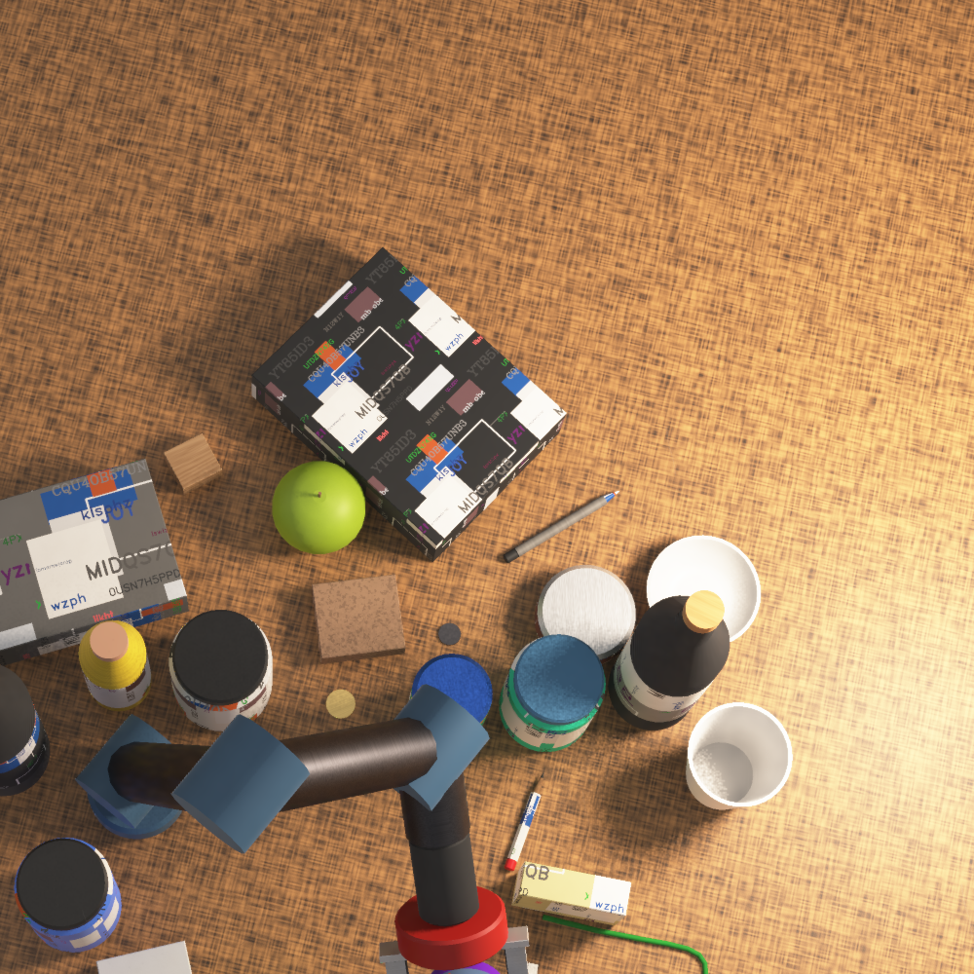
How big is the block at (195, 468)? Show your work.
Physical span ≈ 4.1 cm
Edge pixels: (182, 442), (203, 484)
Apparent span = sqrt((203 - 182)^2 + (484 - 442)^2) = 47 px
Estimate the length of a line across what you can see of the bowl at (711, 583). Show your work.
Physical span ≈ 9.7 cm
Edge pixels: (656, 560), (759, 604)
Apparent span = sqrt((759 - 656)^2 + (604 - 560)^2) = 112 px
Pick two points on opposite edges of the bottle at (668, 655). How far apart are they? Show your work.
Physical span ≈ 7.3 cm
Edge pixels: (632, 633), (710, 682)
Apparent span = sqrt((710 - 632)^2 + (682 - 633)^2) = 92 px
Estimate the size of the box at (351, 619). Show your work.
Physical span ≈ 7.3 cm
Edge pixels: (315, 624), (400, 613)
Apparent span = sqrt((400 - 315)^2 + (624 - 613)^2) = 86 px
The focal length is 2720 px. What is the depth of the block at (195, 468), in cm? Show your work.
Distance = focal length * physical span / apparent span = 2720 * 4.1 / 47 = 237.3 cm
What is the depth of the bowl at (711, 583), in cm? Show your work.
Distance = focal length * physical span / apparent span = 2720 * 9.7 / 112 = 235.6 cm
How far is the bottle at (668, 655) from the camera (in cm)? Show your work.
Distance = focal length * physical span / apparent span = 2720 * 7.3 / 92 = 215.8 cm
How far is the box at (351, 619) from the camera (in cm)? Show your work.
Distance = focal length * physical span / apparent span = 2720 * 7.3 / 86 = 230.9 cm
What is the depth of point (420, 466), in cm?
232.4
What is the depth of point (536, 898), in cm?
222.3
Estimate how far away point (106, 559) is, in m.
2.284
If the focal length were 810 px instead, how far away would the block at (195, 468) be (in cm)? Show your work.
Distance = focal length * physical span / apparent span = 810 * 4.1 / 47 = 70.7 cm
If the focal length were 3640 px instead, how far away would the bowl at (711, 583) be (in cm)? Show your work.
Distance = focal length * physical span / apparent span = 3640 * 9.7 / 112 = 315.2 cm
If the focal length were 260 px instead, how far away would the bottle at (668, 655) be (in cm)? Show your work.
Distance = focal length * physical span / apparent span = 260 * 7.3 / 92 = 20.6 cm
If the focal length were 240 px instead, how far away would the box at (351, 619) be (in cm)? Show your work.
Distance = focal length * physical span / apparent span = 240 * 7.3 / 86 = 20.4 cm
